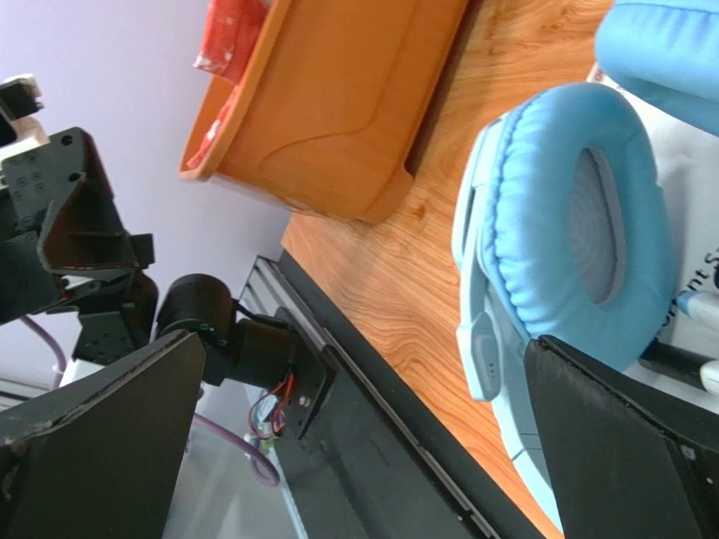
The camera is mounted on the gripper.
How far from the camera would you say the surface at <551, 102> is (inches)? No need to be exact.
Around 8in
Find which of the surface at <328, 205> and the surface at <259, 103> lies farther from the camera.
The surface at <328, 205>
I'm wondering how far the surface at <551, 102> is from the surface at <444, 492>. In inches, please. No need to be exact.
Around 9in
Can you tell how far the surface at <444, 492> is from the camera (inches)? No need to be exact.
Around 13in
